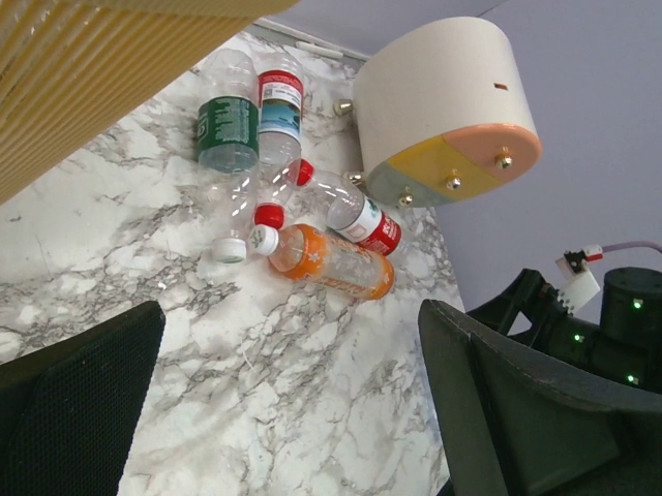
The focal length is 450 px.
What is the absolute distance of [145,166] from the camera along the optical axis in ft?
1.381

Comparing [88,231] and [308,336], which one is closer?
[88,231]

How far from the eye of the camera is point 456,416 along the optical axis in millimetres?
116

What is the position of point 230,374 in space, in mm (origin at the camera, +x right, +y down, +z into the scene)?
(-100, 125, 438)

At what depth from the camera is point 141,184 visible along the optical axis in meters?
0.413

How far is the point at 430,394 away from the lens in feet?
2.375

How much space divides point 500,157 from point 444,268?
323mm

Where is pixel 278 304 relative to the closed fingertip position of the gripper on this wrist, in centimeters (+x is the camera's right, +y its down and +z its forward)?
(-4.7, 4.4, 36.5)

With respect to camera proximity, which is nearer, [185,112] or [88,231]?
[88,231]

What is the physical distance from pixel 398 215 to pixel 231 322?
16.81 inches

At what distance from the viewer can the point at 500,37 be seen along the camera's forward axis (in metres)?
0.605

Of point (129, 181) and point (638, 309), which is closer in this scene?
point (129, 181)

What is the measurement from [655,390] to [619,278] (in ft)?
0.377

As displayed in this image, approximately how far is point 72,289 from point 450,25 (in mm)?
538

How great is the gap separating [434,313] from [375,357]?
1.706ft

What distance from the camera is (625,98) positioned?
29.72 inches

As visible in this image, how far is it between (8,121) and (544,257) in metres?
0.866

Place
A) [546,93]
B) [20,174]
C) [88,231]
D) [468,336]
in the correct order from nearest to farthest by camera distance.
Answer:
[468,336]
[20,174]
[88,231]
[546,93]

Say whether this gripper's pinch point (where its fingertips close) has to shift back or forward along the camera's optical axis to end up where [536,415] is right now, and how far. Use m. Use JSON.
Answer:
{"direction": "back", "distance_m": 0.071}

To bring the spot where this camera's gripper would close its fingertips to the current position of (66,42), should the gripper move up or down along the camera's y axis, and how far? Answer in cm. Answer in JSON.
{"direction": "up", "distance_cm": 8.4}

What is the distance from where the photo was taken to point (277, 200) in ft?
1.617

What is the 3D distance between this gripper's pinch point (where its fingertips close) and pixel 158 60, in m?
0.113

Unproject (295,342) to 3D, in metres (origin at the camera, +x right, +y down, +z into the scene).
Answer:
(-0.042, 0.110, 0.518)

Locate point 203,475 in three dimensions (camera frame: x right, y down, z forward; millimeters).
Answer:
(-113, 202, 387)

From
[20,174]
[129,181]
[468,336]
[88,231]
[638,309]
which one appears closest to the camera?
[468,336]

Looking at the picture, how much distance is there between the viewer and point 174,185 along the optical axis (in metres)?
0.442

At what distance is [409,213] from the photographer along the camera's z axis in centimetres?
83.1
